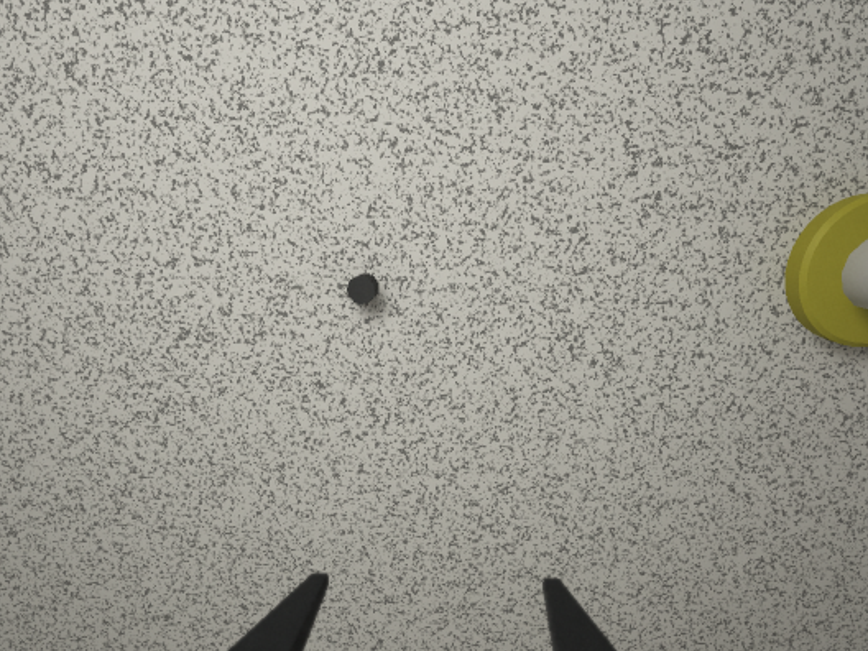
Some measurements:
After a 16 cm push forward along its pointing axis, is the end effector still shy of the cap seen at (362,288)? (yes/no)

Yes

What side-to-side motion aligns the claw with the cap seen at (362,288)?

Left 5.8 cm

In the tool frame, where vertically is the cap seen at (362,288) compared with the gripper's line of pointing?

Up 5.8 cm

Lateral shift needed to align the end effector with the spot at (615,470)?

Right 10.7 cm

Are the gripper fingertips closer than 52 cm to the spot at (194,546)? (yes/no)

Yes

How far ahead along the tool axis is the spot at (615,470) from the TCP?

24.2 cm

